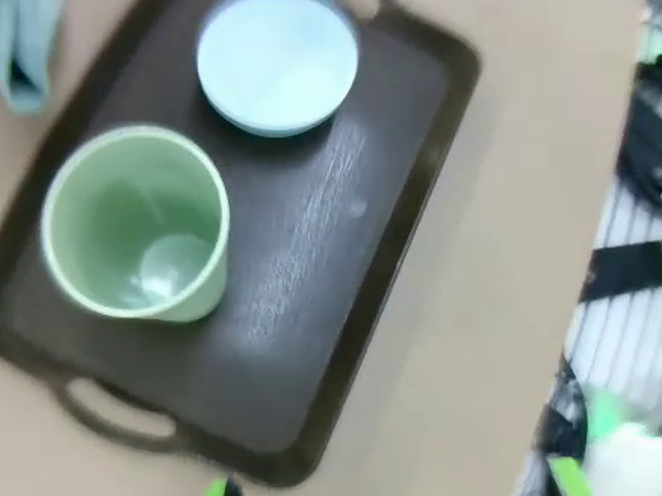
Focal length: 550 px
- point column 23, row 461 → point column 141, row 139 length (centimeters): 27
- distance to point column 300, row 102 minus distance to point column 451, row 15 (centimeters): -10
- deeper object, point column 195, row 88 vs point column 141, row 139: point column 195, row 88
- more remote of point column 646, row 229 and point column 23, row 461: point column 646, row 229
